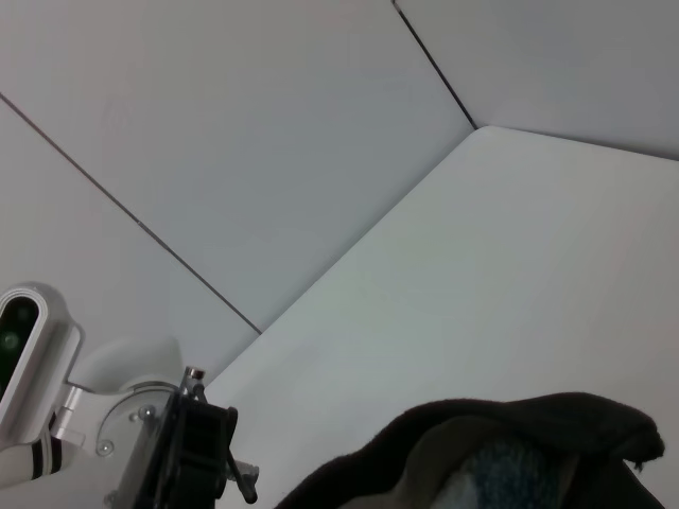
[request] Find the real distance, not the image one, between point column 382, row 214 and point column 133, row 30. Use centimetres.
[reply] 37 cm
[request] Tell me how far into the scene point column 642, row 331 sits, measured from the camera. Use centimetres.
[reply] That's 48 cm.
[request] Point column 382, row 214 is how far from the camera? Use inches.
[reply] Approximately 33 in.
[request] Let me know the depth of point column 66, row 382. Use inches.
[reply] 12 in from the camera.
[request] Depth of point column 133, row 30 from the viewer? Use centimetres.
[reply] Around 68 cm.
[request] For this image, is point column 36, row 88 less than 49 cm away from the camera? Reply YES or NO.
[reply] NO.
